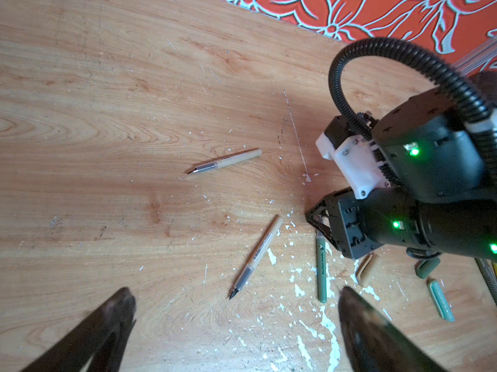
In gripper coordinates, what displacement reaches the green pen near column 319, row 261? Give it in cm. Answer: 13 to the right, then 15 down, then 16 forward
